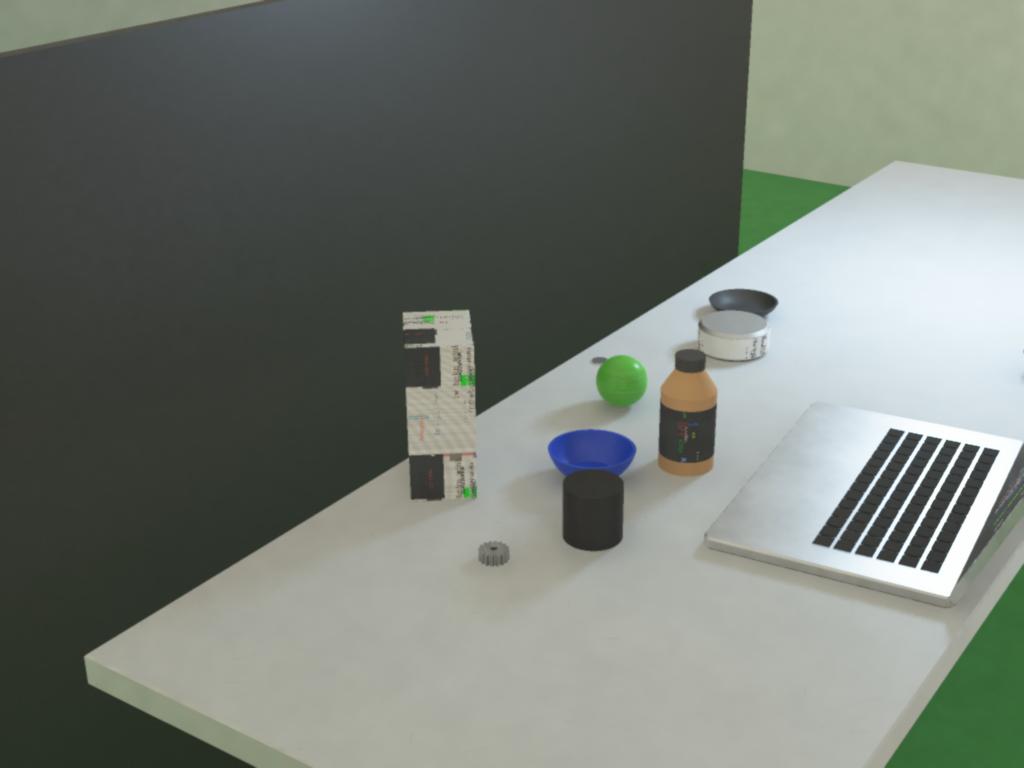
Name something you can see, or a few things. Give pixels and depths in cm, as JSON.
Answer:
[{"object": "bottle", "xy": [687, 417], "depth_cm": 138.2}, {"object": "box", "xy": [440, 405], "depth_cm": 132.6}]

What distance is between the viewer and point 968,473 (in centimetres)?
138.3

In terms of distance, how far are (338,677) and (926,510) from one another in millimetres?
570

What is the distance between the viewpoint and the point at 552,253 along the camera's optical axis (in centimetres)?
216.0

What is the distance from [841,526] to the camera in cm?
128.9

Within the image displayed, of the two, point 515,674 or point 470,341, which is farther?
point 470,341

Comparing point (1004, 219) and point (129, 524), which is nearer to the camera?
point (129, 524)

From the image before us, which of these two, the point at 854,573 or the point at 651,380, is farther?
the point at 651,380

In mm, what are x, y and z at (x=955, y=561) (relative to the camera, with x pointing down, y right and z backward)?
(154, 384, -1234)

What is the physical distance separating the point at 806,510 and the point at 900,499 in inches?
3.66

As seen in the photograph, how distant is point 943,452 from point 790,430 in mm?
153

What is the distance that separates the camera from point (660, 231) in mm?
2437

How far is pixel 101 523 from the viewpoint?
151.9cm

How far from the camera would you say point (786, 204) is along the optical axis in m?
4.374

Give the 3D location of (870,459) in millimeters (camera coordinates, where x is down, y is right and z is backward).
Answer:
(75, 355, -1410)

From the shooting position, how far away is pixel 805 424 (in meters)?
1.486

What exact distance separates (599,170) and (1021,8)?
7.758ft

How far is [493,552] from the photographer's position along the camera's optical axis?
4.128 ft
